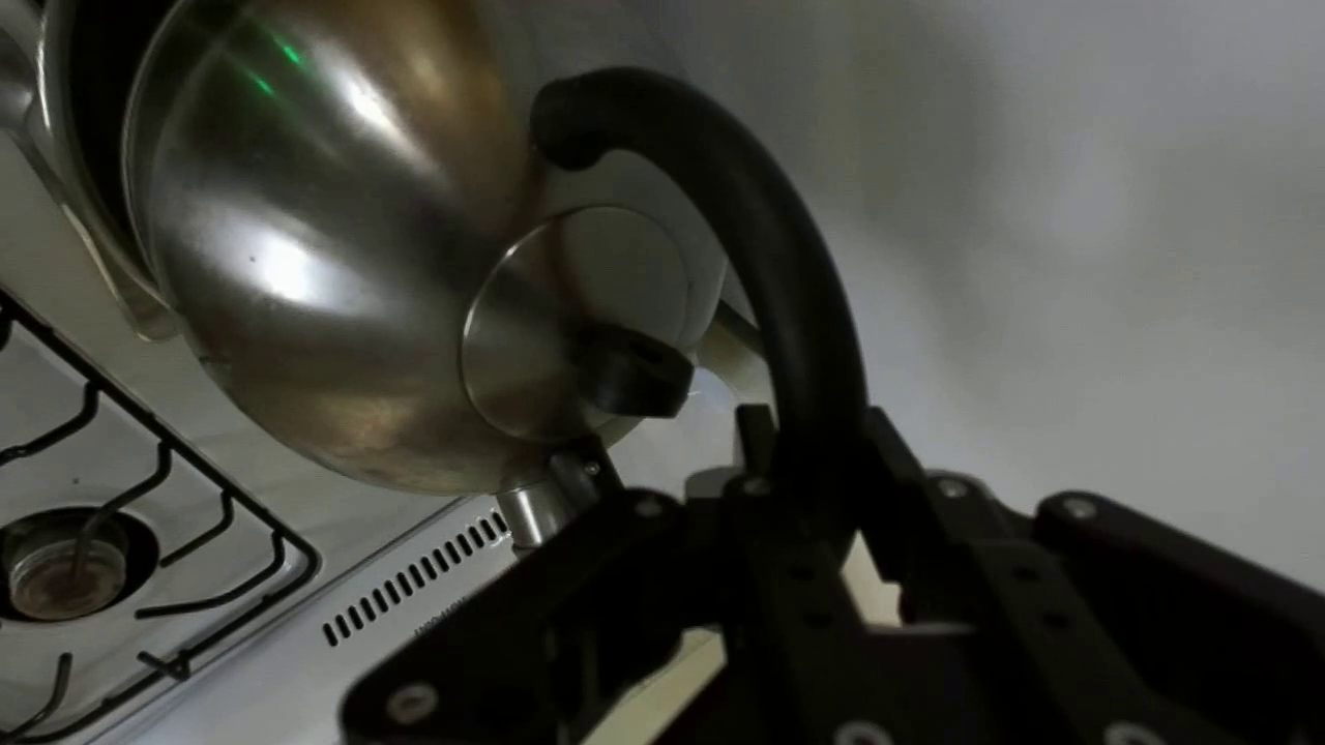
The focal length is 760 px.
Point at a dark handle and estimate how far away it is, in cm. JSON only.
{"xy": [609, 110], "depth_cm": 15.0}
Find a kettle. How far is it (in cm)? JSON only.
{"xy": [443, 296], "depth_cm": 17.8}
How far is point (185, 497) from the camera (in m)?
0.505
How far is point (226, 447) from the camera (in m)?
0.498
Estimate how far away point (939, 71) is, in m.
0.415
